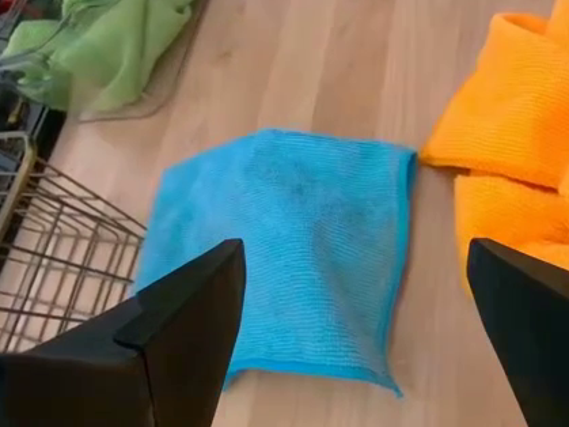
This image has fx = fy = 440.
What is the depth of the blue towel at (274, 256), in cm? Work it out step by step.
Real size ≈ 13.1 cm
Opposite edges: (265, 369), (286, 132)
Apparent size = √((286 - 265)² + (369 - 132)²) = 238 px
Depth = focal length · real size / apparent size = 440 · 13.1 / 238 = 24.2 cm
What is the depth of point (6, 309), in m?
0.368
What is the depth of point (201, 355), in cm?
7.9
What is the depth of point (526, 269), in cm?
8.4
